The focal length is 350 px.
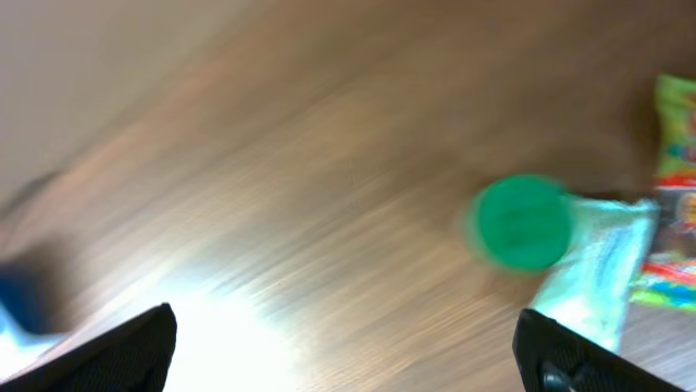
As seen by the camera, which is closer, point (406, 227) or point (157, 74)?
point (406, 227)

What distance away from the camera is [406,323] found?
329mm

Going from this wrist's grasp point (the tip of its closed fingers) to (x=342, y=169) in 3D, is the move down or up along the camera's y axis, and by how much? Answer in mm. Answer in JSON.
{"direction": "up", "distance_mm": 60}

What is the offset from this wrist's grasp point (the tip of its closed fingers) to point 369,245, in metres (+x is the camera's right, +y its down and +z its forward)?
(0.024, 0.014, 0.246)

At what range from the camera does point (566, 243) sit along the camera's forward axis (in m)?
0.256

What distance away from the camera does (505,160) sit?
32.2 centimetres

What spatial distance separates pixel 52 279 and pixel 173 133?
229 mm

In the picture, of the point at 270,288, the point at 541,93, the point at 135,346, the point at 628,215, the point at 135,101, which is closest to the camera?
the point at 135,346

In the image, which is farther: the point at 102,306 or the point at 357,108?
the point at 102,306

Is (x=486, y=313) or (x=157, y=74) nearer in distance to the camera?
(x=486, y=313)

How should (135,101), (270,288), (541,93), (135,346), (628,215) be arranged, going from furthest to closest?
(135,101) > (270,288) > (541,93) > (628,215) > (135,346)

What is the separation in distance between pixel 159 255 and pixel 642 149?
480 mm

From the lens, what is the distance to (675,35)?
0.301 meters

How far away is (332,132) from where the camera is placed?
1.170 feet

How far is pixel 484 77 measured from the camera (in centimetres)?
33.1

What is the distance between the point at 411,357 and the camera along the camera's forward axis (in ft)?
1.069

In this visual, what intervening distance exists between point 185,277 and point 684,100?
0.489 metres

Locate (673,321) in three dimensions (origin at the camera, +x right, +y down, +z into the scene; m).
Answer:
(0.269, 0.104, 0.286)

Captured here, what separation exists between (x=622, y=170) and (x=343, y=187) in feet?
0.810

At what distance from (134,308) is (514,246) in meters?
0.393

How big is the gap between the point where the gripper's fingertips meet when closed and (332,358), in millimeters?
276

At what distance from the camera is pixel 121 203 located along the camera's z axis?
40.1cm

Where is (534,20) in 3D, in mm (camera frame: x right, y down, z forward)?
(176, -162, 325)

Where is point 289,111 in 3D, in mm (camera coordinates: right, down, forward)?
(-57, -86, 367)

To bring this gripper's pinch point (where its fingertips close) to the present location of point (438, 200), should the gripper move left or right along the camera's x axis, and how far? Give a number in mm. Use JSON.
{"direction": "right", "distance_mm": 88}

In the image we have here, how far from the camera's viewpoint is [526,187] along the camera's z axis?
0.265 meters

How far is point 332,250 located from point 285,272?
0.176 ft
